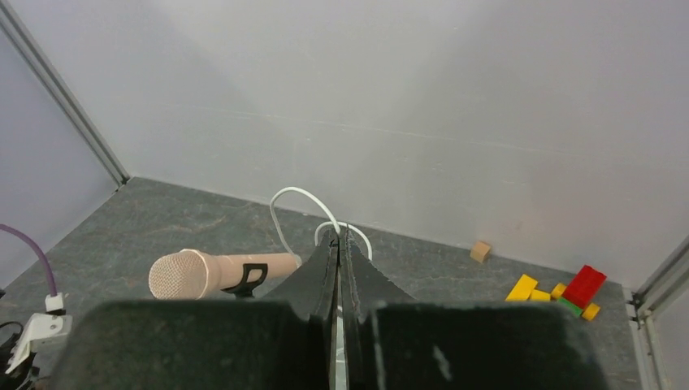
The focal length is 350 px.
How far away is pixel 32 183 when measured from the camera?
780 millimetres

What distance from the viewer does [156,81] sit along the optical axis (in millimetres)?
670

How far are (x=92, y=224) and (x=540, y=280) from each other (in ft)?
3.13

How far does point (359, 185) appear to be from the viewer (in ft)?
2.17

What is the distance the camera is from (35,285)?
2.301 feet

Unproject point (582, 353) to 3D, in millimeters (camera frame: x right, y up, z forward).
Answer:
(21, -14, 31)

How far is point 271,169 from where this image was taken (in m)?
0.72

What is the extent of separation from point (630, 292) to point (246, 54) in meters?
0.74

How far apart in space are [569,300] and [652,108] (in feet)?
0.91

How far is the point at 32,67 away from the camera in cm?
73.3

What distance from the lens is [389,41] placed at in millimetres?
460

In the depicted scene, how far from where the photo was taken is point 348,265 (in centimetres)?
10.2

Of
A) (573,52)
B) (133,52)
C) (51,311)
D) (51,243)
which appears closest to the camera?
(573,52)

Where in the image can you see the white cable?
(293, 189)

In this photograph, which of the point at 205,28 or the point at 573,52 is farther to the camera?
the point at 205,28

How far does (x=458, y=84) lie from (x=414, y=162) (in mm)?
151

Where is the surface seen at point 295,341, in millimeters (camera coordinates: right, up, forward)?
(-6, -17, 42)

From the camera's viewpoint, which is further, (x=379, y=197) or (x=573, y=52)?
(x=379, y=197)
